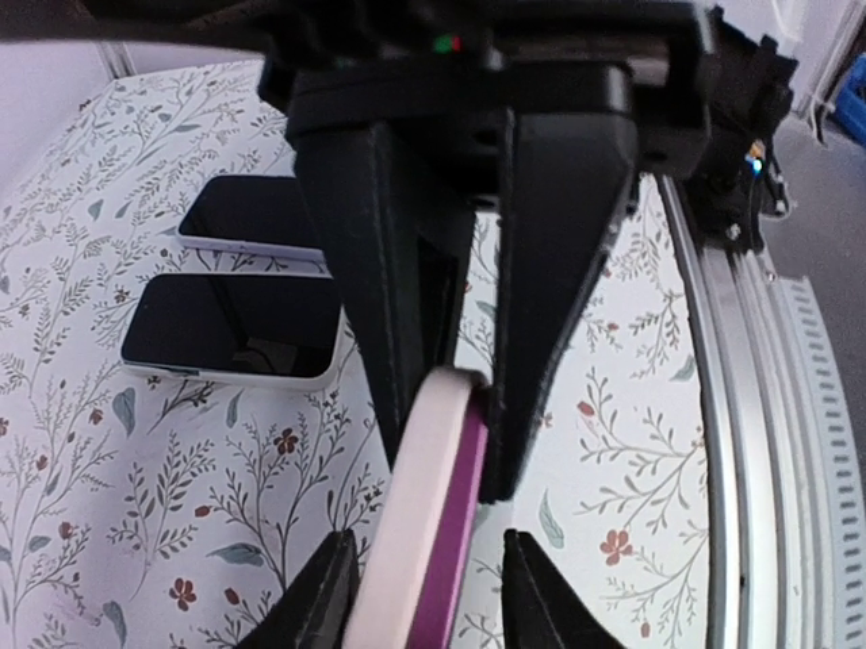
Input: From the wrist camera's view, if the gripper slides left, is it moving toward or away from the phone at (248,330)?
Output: Toward.
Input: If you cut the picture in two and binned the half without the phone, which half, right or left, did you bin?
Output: Right.
